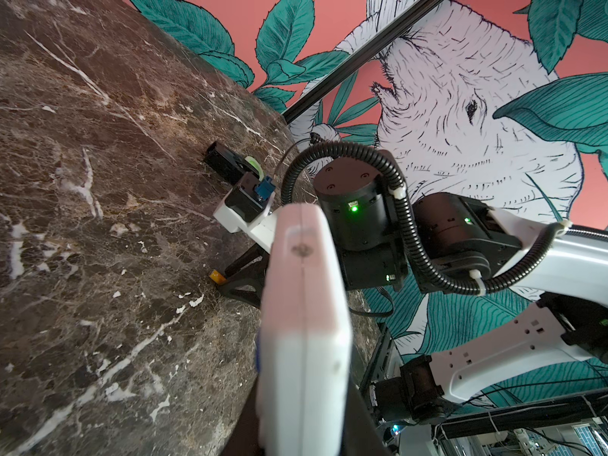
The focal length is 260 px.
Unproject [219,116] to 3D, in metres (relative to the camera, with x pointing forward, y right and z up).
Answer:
(0.497, -0.167, 0.206)

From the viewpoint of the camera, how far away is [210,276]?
0.31 metres

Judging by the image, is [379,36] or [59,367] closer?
[59,367]

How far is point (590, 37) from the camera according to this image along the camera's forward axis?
1.920ft

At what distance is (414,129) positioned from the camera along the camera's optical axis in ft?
2.48

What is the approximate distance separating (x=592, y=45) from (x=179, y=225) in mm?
945

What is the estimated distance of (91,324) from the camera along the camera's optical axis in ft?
0.65

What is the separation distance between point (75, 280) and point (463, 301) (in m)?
0.82

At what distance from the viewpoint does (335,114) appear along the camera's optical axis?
0.86 meters

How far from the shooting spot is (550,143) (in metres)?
0.62

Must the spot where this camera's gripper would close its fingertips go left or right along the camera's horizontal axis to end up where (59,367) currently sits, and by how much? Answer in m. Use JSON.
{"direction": "left", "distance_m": 0.163}

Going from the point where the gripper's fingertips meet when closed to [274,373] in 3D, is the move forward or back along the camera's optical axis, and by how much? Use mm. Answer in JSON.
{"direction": "back", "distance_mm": 49}

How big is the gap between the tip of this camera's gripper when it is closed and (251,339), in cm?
25.5

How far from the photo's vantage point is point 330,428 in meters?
0.05

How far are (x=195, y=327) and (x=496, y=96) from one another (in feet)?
2.77

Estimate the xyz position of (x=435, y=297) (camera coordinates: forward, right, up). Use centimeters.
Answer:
(74.7, 37.7, -18.7)

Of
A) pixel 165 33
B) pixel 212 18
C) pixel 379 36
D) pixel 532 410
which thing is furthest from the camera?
pixel 379 36

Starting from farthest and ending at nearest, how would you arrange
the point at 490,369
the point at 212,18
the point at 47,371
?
the point at 212,18
the point at 490,369
the point at 47,371

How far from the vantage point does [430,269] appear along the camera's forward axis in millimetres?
212

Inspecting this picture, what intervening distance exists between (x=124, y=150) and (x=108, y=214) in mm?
84

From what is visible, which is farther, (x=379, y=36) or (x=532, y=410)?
(x=379, y=36)

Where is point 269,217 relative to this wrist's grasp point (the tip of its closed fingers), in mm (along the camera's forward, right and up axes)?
(168, -34, 59)

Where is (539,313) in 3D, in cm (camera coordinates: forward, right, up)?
(35.1, 31.7, -10.7)

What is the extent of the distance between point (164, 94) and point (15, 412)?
376 millimetres

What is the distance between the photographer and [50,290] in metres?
0.18

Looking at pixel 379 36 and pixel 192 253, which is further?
pixel 379 36

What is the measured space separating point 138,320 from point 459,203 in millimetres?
311
